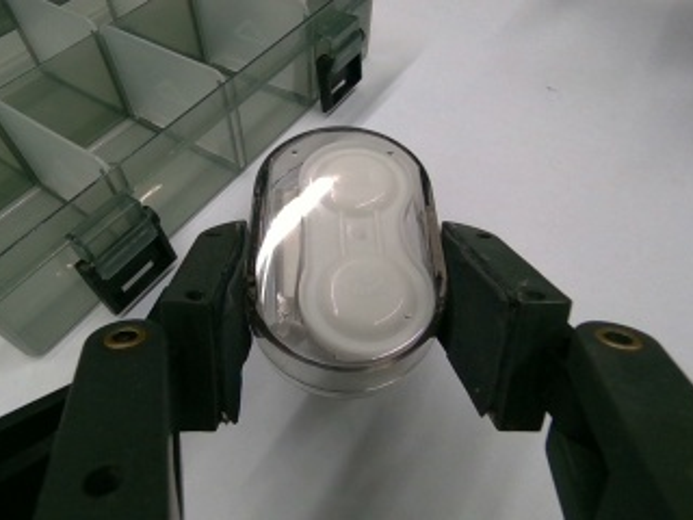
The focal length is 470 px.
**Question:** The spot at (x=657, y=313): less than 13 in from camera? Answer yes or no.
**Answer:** Yes.

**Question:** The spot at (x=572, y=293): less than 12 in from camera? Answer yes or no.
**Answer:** Yes.

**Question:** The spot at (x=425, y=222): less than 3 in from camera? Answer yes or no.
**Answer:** No.

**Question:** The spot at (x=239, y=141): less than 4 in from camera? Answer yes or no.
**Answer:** No.

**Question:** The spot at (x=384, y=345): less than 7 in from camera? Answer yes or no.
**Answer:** Yes.

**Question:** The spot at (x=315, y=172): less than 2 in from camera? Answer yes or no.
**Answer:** No.

